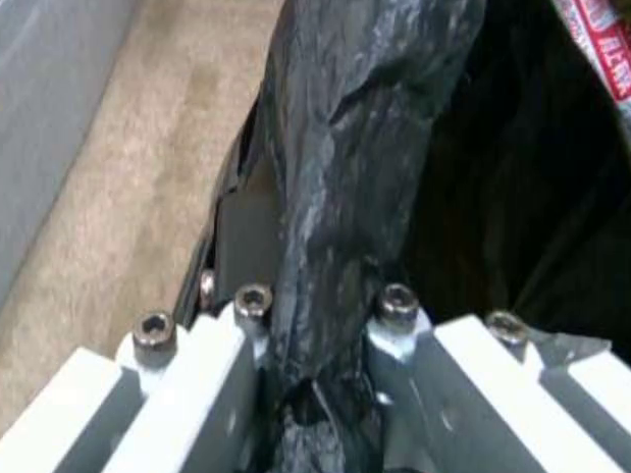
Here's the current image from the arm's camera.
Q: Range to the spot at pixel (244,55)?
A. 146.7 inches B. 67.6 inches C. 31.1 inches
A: C
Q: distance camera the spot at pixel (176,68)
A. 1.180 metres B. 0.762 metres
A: B
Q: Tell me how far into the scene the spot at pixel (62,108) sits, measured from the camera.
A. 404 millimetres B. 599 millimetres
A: B
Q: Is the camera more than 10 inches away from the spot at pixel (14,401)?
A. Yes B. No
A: A
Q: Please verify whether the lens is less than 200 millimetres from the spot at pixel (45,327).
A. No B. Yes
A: A
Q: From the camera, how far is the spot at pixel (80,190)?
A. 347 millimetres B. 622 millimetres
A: B
